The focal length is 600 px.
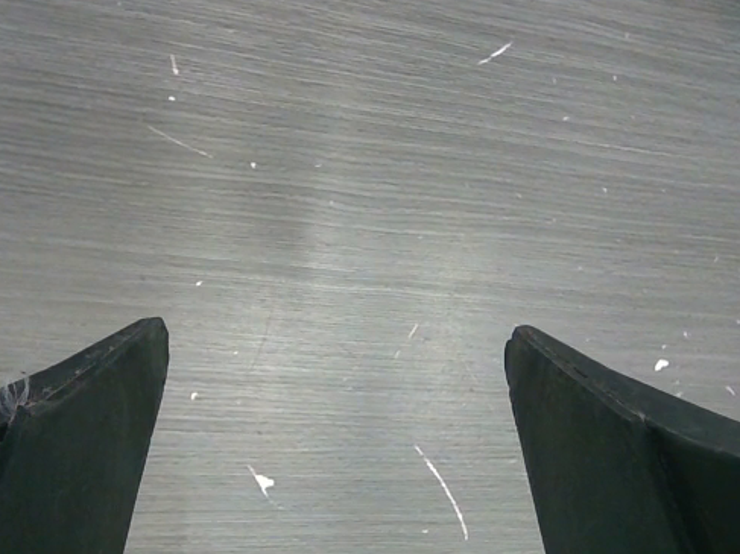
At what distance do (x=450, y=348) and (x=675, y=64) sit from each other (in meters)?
0.234

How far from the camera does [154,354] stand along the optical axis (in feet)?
0.455

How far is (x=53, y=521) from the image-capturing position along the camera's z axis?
0.091 metres

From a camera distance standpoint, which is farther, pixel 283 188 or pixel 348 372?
pixel 348 372

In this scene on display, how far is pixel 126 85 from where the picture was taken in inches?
11.97

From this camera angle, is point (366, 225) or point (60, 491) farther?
point (366, 225)

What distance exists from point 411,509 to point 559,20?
31.9cm

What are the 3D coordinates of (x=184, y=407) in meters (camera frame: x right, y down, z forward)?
(-0.106, 0.075, 0.338)

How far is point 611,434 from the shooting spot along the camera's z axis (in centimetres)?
9.6

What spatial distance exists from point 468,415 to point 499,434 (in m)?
0.027

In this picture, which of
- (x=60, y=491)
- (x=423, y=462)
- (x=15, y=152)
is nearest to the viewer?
(x=60, y=491)

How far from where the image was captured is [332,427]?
36.4cm

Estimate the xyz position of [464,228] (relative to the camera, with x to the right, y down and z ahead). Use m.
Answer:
(0.057, -0.030, 0.367)

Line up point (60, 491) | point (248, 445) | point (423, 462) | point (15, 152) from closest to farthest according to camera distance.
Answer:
point (60, 491) → point (15, 152) → point (248, 445) → point (423, 462)

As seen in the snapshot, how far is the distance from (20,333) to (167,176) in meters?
0.115

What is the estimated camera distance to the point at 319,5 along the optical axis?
0.324 metres

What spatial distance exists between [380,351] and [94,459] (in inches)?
10.44

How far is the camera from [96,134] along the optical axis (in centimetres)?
30.4

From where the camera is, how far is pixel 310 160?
33.6cm

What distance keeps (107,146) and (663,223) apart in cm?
35.0

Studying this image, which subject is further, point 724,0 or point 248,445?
point 724,0

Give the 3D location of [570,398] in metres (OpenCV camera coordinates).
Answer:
(0.036, 0.022, 0.111)

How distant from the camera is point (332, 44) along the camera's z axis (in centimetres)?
32.9
